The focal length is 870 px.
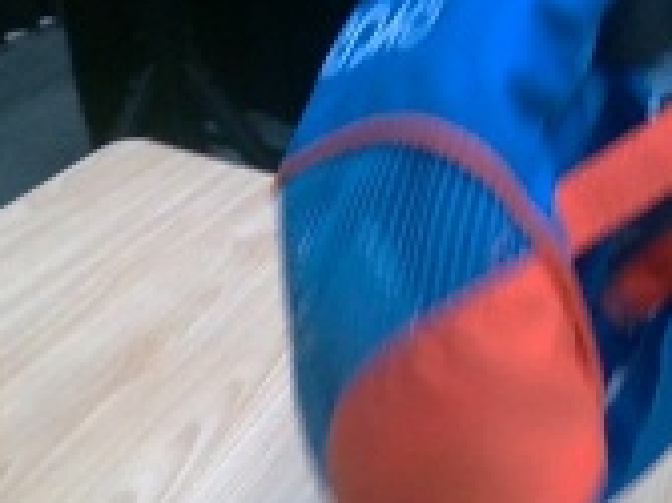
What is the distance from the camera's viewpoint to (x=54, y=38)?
248.2 cm

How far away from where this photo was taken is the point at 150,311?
49.6 cm

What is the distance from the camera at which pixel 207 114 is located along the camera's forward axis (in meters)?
1.622

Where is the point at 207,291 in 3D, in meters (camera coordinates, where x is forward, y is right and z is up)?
(0.509, -0.077, -0.024)

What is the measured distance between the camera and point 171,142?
1635 millimetres

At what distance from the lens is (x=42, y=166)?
72.67 inches

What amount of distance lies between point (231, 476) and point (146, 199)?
26.0 cm

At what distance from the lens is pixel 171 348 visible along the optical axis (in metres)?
0.469

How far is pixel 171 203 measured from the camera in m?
0.593

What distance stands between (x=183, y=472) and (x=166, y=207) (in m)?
0.238

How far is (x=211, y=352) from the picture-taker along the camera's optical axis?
466 millimetres

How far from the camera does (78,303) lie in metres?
0.502

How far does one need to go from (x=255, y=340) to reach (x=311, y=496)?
112 millimetres

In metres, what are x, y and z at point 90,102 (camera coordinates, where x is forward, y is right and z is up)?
(1.557, -0.449, 0.271)

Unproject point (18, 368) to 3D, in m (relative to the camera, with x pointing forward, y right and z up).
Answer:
(0.456, -0.172, -0.063)
